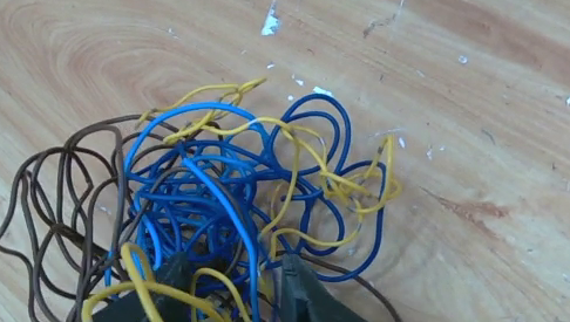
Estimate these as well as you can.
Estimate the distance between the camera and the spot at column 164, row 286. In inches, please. around 4.5 in
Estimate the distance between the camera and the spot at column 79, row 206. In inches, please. around 8.3 in
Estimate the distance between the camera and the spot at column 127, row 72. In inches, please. around 9.2 in
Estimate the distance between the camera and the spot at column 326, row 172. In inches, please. around 7.3 in
